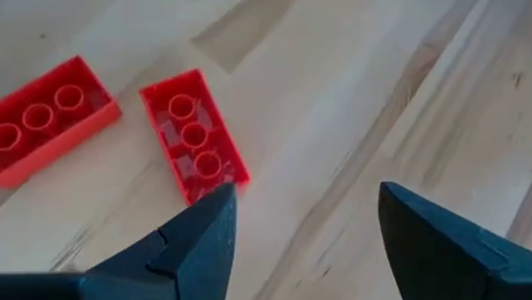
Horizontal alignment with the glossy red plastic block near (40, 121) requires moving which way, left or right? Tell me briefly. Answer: Left for the glossy red plastic block near (40, 121).
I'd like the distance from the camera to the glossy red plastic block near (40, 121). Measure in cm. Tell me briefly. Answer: I'd say 17.9 centimetres.
